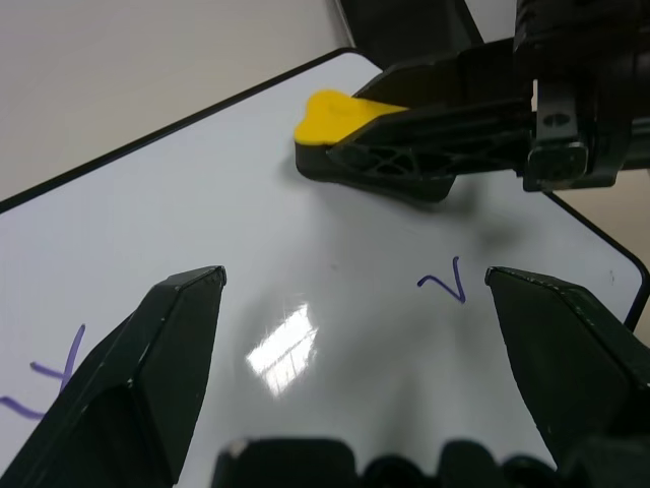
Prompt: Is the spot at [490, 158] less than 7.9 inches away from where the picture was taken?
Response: Yes

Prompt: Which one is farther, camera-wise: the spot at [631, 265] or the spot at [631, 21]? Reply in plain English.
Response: Probably the spot at [631, 265].

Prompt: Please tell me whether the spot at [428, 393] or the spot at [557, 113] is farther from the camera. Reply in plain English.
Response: the spot at [428, 393]

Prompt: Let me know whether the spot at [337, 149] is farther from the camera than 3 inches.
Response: Yes

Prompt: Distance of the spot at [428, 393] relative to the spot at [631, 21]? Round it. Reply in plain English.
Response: approx 5 inches

